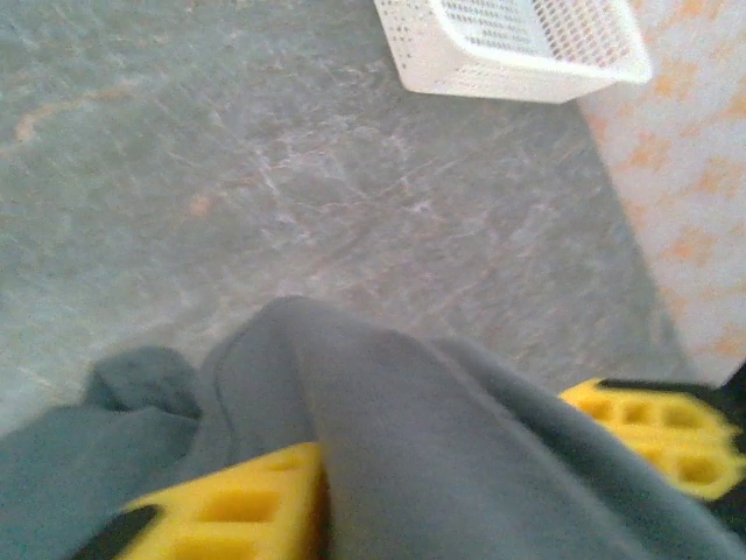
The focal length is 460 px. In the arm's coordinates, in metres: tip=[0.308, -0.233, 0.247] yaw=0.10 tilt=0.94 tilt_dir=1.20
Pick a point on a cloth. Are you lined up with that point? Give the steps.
Cloth: at (455, 460)
Going straight down, the gripper lands at: (373, 450)
Offset right in the image ~ 0.002 m
Offset up in the image ~ -0.002 m
Image right, in the arm's axes = (cos(yaw), sin(yaw)) = (cos(0.10), sin(0.10)) = (0.995, 0.100)
Image up, in the arm's axes = (-sin(yaw), cos(yaw)) = (-0.100, 0.995)
Move = offset right * image right + offset up * image up = 0.002 * (0.995, 0.100) + (-0.002) * (-0.100, 0.995) = (0.002, -0.002) m
New position = tip + move = (0.308, -0.233) + (0.002, -0.002) = (0.310, -0.235) m
Length of the move = sqrt(0.002**2 + (-0.002)**2) = 0.003 m
Lined up (within 0.02 m)? 0.003 < 0.02, so yes
